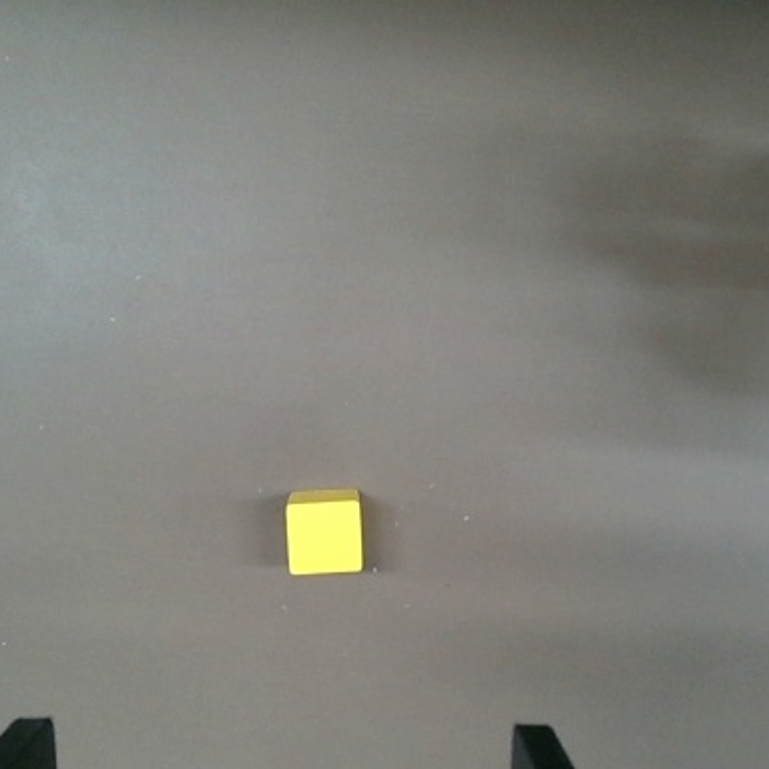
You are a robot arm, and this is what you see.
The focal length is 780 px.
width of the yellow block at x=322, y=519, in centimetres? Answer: I'd estimate 4.9 cm.
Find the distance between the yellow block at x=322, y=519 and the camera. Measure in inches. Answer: The camera is 20.6 in from the yellow block at x=322, y=519.
